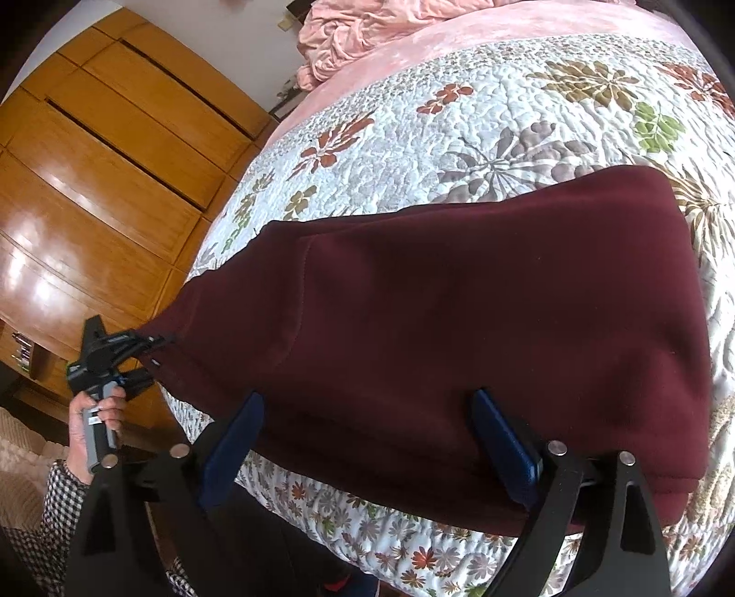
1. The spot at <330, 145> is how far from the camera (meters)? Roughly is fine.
Approximately 0.39 meters
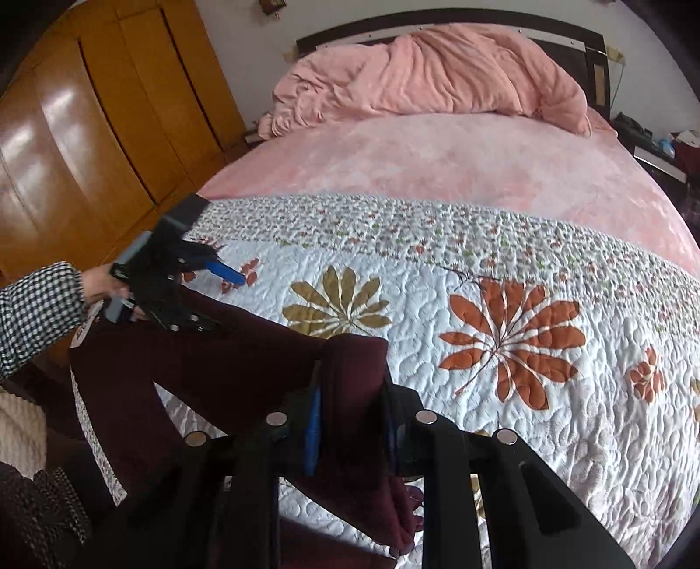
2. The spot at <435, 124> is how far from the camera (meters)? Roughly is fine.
Approximately 0.70 meters
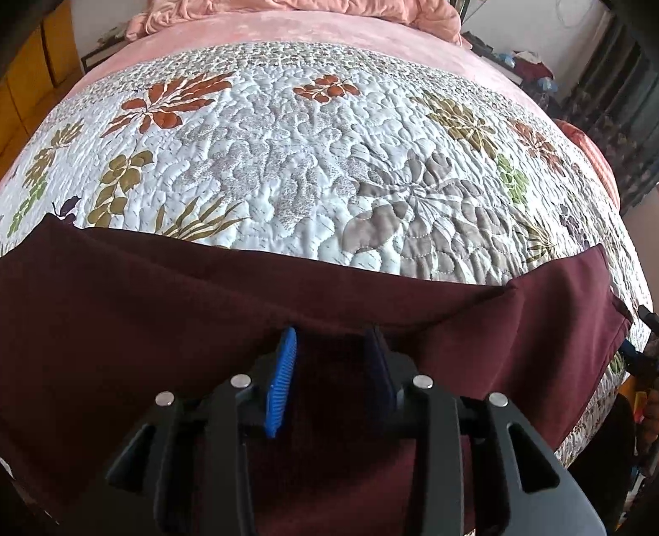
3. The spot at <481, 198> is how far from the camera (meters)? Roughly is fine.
Approximately 0.20 meters
